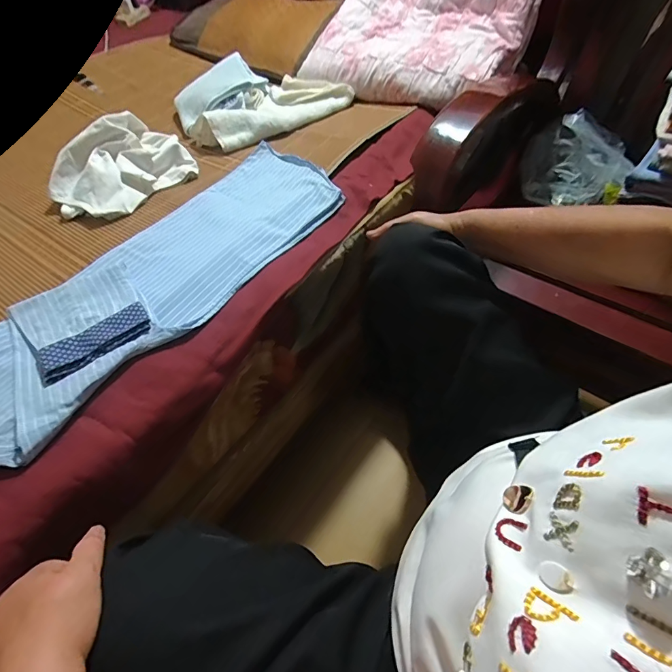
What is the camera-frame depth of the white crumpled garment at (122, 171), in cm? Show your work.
Edges: (51, 201), (173, 134)
Actual size across the view: about 25.3 cm
Size in pixels = sqrt((173 - 51)^2 + (201 - 134)^2) = 139 px
Focal length: about 400 px
Distance = focal length * actual size / size in pixels = 400 * 25.3 / 139 = 72.8 cm
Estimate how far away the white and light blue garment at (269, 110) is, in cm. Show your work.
Edges: (190, 140), (348, 84)
Actual size across the view: about 37.5 cm
Size in pixels = sqrt((348 - 190)^2 + (140 - 84)^2) = 168 px
Distance = focal length * actual size / size in pixels = 400 * 37.5 / 168 = 89.3 cm
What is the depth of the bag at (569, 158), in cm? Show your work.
Edges: (519, 167), (634, 167)
Actual size across the view: about 24.2 cm
Size in pixels = 634 - 519 = 115 px
Distance = focal length * actual size / size in pixels = 400 * 24.2 / 115 = 84.2 cm
